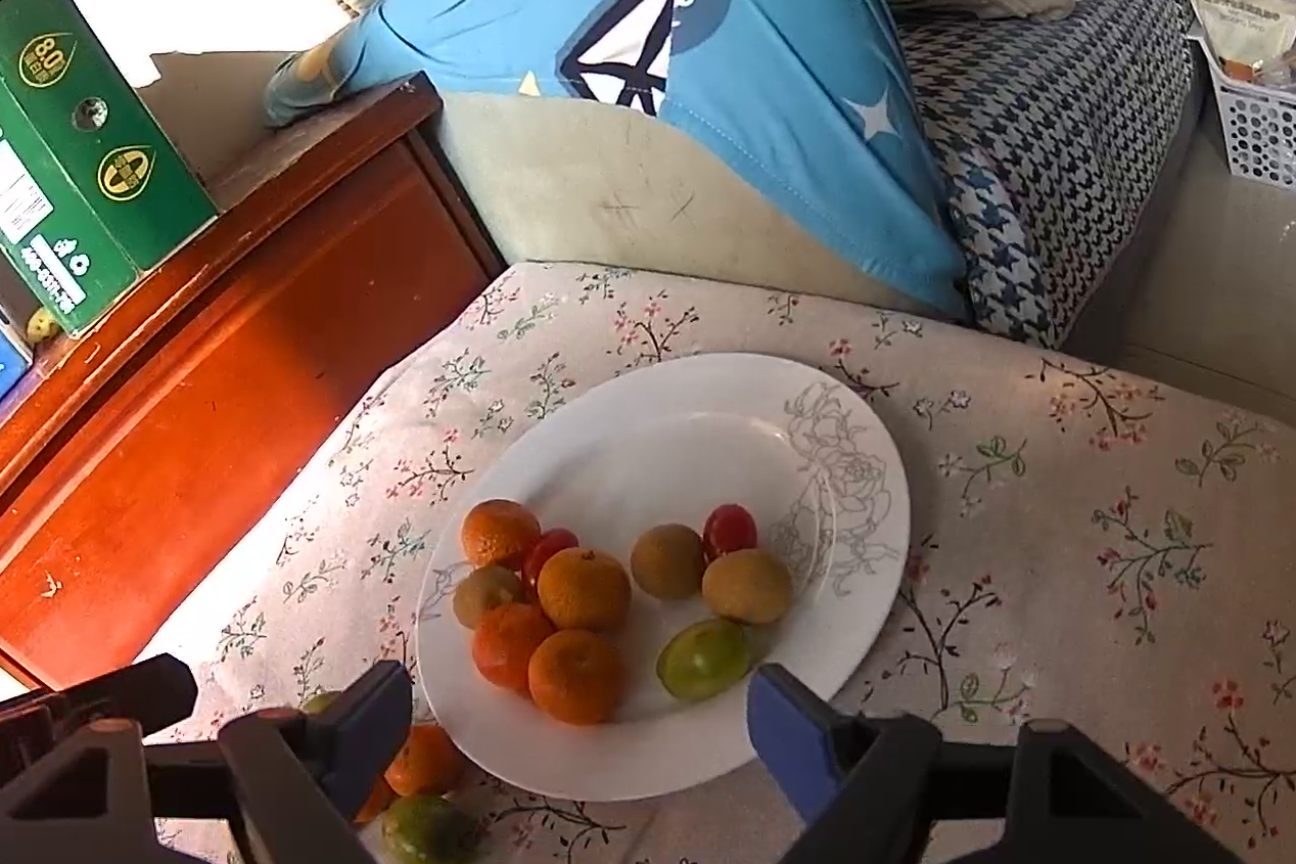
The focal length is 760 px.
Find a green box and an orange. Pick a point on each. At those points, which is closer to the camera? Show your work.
Green box: pixel (44, 139), depth: about 30.3 cm
Orange: pixel (577, 675), depth: about 24.3 cm
Depths: 24.3 < 30.3
Closer to the camera: orange
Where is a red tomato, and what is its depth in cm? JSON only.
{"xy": [731, 527], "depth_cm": 26.4}
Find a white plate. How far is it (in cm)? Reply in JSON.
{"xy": [675, 440], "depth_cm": 33.0}
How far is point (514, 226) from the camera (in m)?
0.504
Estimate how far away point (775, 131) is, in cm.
28.4
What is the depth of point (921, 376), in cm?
28.6
